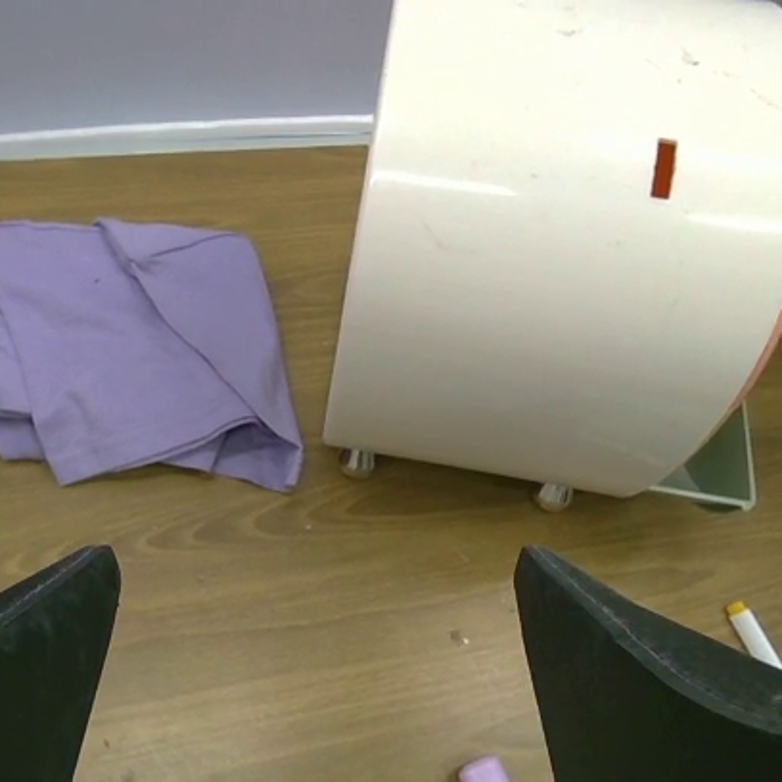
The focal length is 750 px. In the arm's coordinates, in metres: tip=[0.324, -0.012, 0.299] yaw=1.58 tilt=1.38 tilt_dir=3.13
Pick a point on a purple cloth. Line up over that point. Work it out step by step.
Purple cloth: at (114, 345)
Going straight down, the gripper lands at: (270, 760)
Error right in the image ~ -0.107 m
Error up in the image ~ 0.228 m
Image right, in the arm's axes = (cos(yaw), sin(yaw)) = (cos(1.58), sin(1.58)) = (-0.009, 1.000)
Image up, in the arm's axes = (-sin(yaw), cos(yaw)) = (-1.000, -0.009)
Move = error right * image right + error up * image up = -0.107 * (-0.009, 1.000) + 0.228 * (-1.000, -0.009) = (-0.227, -0.109) m
Goal = tip + move = (0.324, -0.012) + (-0.227, -0.109) = (0.097, -0.121) m
Distance to move = sqrt((-0.227)**2 + (-0.109)**2) = 0.252 m
Lined up before moving (within 0.02 m)? 0.252 >= 0.02, so no
